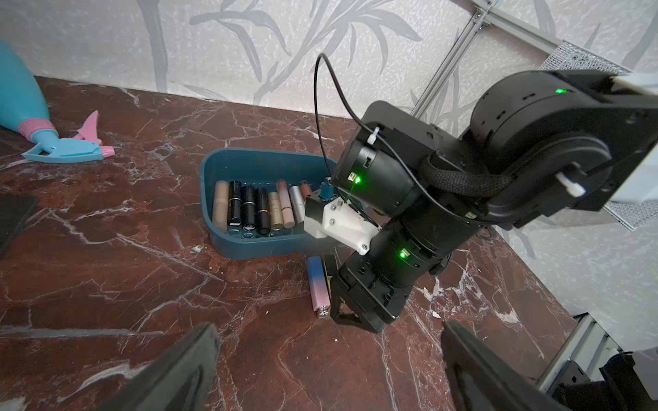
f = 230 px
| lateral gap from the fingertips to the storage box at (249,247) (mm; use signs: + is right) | -96 |
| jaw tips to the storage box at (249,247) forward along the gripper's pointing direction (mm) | 170 |
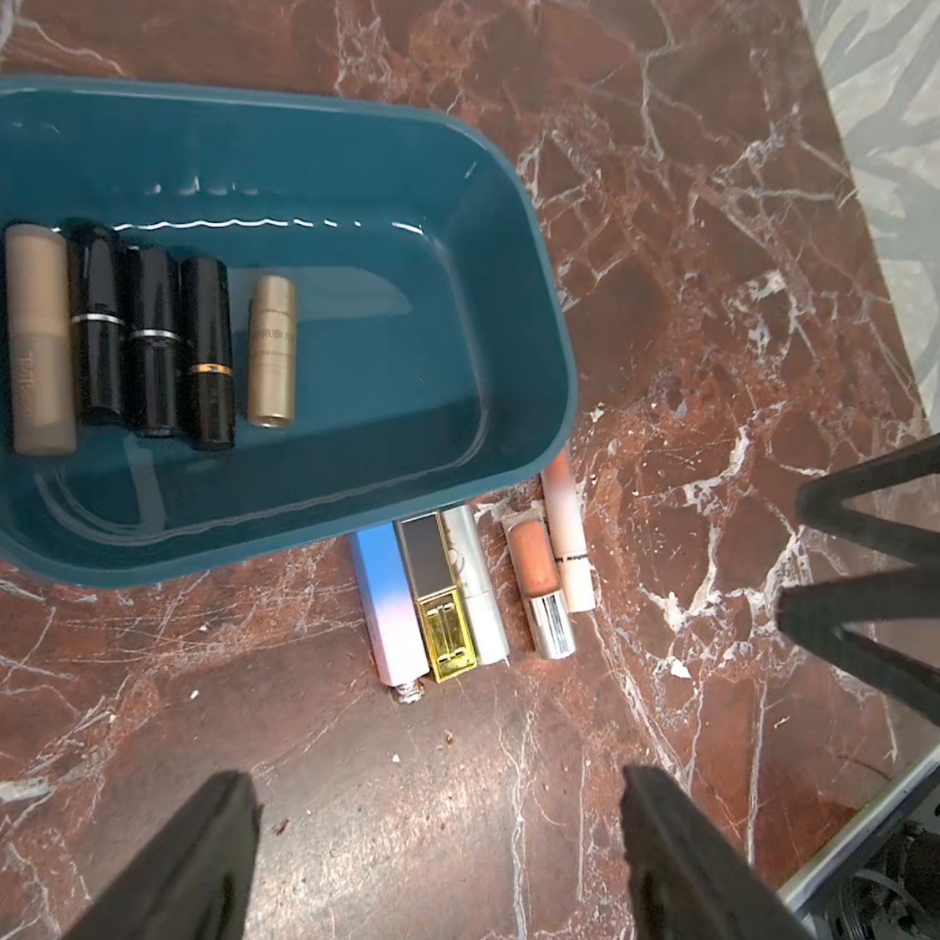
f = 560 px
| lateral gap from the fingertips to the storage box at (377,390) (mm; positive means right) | -31 |
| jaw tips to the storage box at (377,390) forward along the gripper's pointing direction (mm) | 221 |
